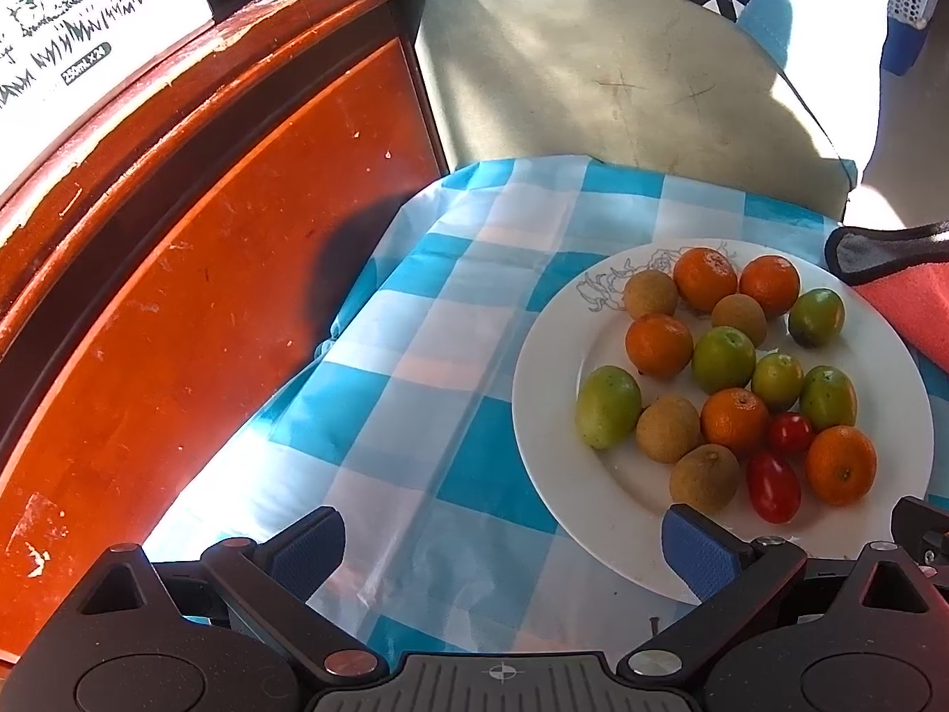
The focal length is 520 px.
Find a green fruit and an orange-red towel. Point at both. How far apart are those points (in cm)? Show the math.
Green fruit: pixel (609, 399), depth ~ 20.9 cm
Orange-red towel: pixel (938, 309), depth ~ 20.1 cm
Difference in the image plane ~ 19.3 cm
Depth difference = 20.9 - 20.1 = 0.8 cm
Distance = sqrt(difference in the image plane**2 + depth difference**2) = sqrt(19.3**2 + 0.8**2) = 19.3 cm
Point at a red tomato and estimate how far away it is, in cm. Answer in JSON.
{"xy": [772, 481], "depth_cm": 18.0}
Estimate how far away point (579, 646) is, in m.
0.179
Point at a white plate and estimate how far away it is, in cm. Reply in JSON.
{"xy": [609, 497], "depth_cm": 20.3}
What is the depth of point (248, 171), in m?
0.221
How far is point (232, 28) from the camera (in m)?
0.179
